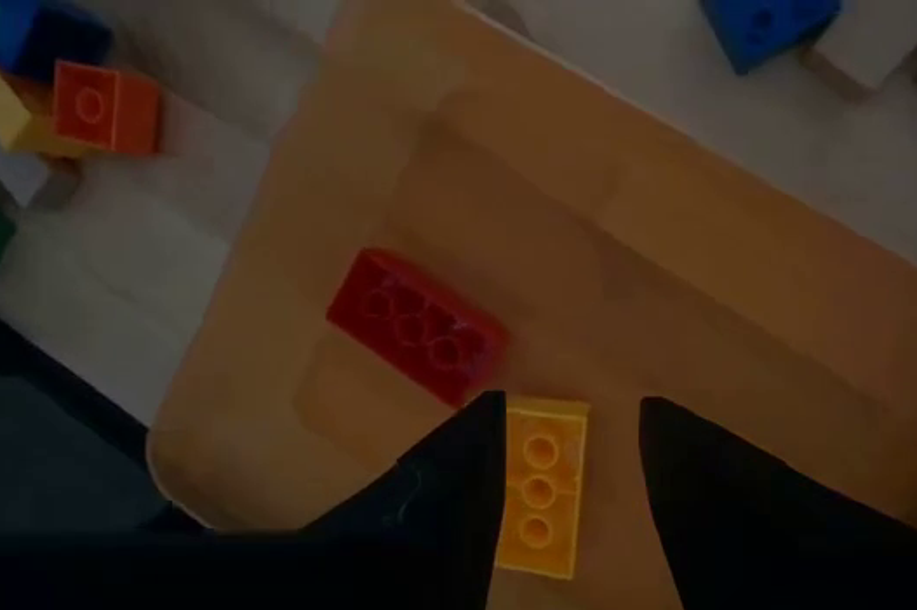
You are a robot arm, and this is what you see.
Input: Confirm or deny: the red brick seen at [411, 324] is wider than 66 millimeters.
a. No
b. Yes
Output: a
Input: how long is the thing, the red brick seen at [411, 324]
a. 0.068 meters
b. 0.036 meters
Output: a
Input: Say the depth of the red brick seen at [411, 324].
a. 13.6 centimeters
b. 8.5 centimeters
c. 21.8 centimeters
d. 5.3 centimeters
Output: c
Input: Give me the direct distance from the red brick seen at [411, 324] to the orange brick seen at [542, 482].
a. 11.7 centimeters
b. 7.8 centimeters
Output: b
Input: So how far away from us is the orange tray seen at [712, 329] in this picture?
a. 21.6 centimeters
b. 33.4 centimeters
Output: a
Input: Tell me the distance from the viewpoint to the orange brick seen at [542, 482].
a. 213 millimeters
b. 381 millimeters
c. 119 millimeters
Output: a
